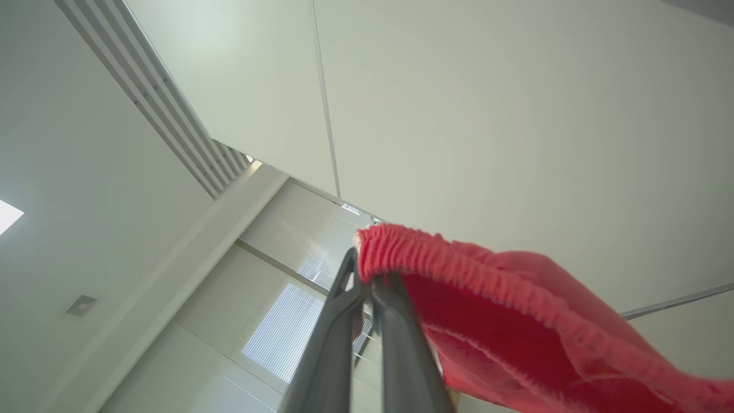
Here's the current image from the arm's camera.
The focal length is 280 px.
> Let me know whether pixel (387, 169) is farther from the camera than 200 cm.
No.
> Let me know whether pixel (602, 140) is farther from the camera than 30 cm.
Yes.
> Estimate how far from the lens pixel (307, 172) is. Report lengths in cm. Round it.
119 cm.
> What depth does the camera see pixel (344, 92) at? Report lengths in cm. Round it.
76 cm.
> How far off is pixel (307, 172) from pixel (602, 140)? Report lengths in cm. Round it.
96 cm.
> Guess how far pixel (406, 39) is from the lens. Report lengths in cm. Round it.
57 cm.
